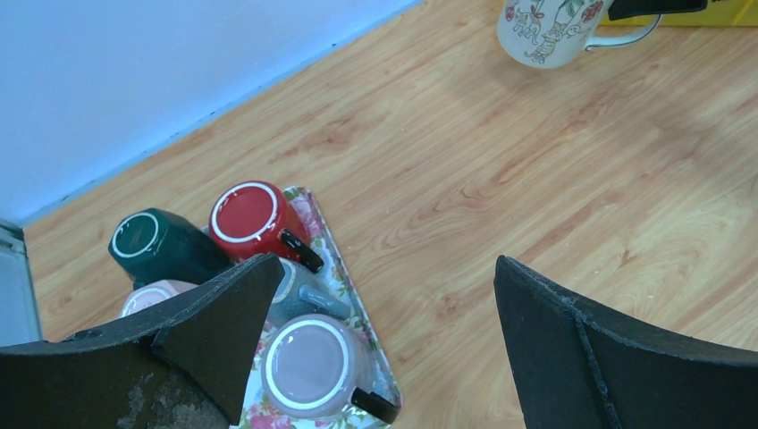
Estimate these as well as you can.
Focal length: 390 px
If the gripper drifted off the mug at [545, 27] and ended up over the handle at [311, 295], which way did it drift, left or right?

Left

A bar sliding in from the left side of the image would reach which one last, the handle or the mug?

The mug

